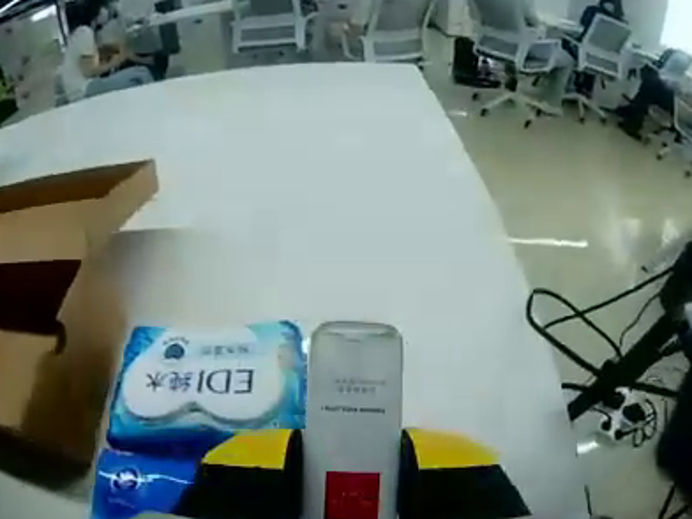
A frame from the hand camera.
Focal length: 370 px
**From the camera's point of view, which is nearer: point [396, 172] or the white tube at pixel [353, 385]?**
The white tube at pixel [353, 385] is closest.

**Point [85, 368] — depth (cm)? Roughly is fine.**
The depth is 24 cm.

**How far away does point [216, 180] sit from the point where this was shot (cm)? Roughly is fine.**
Point [216, 180] sits about 50 cm away.

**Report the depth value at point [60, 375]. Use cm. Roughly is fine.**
It's about 21 cm away.

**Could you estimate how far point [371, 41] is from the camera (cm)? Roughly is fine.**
Close to 212 cm.

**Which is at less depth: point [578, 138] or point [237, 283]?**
Point [237, 283] is nearer the lens.

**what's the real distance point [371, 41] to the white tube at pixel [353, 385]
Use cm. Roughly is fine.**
Around 249 cm, point to point.

